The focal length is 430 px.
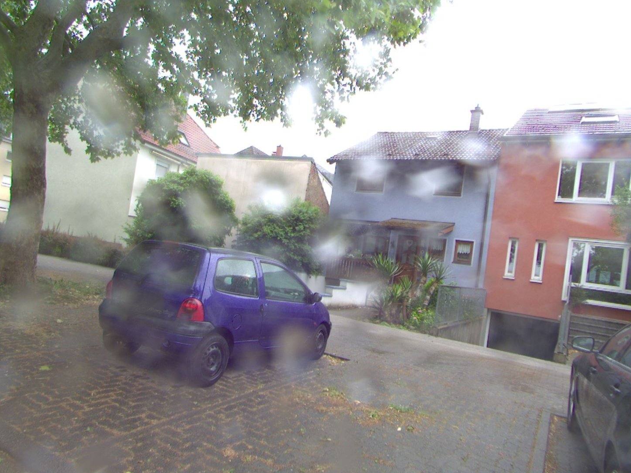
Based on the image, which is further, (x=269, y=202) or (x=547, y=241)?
(x=269, y=202)

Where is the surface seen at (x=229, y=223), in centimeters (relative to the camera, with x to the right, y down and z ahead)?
(-373, -55, 1867)

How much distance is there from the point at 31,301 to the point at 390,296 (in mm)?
8175

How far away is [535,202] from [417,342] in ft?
30.3

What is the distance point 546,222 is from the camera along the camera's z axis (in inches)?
597

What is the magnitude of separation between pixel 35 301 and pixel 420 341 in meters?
7.38

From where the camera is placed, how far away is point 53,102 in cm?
816

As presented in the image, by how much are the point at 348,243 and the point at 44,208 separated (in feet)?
45.5

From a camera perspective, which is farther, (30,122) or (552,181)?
(552,181)

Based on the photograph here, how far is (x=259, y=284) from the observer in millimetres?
5234

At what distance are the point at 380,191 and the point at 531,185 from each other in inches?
230

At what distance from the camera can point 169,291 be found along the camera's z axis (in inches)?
176

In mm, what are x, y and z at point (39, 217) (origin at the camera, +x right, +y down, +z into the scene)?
(-5158, -345, 8072)

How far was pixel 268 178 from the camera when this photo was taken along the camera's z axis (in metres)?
22.2

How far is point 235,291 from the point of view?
488 cm

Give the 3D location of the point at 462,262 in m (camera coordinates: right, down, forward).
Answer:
(5.64, 0.97, 16.55)

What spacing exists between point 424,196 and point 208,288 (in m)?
14.4

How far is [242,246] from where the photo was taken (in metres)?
18.2

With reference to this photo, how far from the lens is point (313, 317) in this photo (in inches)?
247

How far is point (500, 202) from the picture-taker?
16.1 meters

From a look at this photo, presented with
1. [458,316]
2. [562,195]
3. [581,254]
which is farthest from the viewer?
[562,195]

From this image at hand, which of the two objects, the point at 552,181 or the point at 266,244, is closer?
the point at 552,181

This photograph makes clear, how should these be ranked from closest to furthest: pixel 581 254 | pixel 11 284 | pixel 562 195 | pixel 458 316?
pixel 11 284 < pixel 458 316 < pixel 581 254 < pixel 562 195
